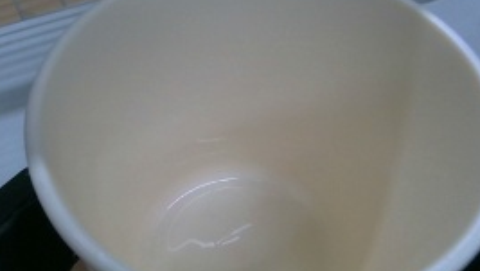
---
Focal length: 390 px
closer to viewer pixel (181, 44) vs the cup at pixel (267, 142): pixel (181, 44)
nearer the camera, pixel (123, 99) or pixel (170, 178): pixel (123, 99)
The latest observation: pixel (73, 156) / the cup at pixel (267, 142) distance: 8 centimeters
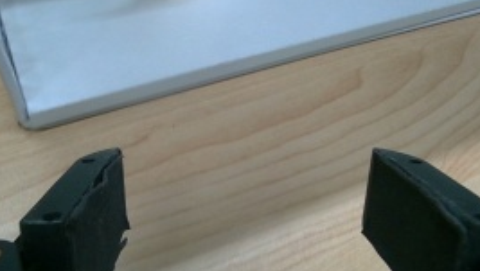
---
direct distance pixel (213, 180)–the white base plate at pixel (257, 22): 10 centimeters
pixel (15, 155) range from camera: 17 centimeters
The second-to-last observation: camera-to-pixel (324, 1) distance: 10 centimeters
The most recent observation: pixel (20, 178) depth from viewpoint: 16 centimeters
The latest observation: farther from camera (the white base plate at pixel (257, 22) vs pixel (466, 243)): the white base plate at pixel (257, 22)
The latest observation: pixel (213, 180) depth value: 18 centimeters
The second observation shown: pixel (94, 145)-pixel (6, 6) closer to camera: pixel (94, 145)
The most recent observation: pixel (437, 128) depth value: 22 centimeters
